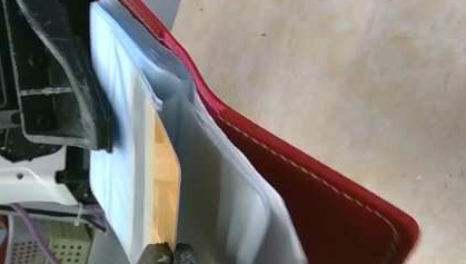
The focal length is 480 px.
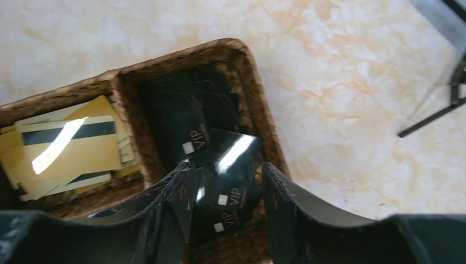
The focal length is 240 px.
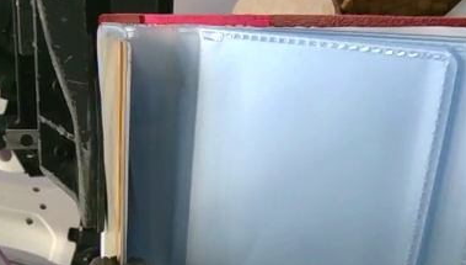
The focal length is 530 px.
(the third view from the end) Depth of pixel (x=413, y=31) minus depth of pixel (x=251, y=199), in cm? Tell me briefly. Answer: Pixel (x=413, y=31) sits 21.0 centimeters further back.
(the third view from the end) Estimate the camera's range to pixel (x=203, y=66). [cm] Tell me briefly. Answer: I'd say 60.4 centimeters.
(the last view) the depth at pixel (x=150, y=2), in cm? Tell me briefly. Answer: Maybe 22.5 centimeters.
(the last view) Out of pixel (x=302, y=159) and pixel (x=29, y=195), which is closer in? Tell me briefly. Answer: Pixel (x=302, y=159) is nearer.
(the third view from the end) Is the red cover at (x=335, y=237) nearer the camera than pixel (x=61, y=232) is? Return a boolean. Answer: true
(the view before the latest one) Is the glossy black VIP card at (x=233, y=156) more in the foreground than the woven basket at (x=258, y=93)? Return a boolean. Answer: false
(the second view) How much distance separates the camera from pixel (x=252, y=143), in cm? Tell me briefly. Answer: Approximately 24.4 centimeters.
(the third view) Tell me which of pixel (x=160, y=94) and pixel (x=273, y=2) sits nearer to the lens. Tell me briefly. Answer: Pixel (x=160, y=94), I think.
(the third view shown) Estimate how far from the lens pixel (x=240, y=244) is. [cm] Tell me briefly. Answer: About 12.7 centimeters.
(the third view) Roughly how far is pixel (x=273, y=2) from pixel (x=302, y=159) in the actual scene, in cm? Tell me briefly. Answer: I'd say 57.3 centimeters.
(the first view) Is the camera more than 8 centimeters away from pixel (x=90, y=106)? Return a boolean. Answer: true
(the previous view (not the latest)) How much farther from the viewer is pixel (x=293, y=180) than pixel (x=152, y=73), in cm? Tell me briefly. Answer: Pixel (x=293, y=180) sits 7.0 centimeters further back.
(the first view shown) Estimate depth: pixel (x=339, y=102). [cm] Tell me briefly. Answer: Somewhere near 37.6 centimeters.
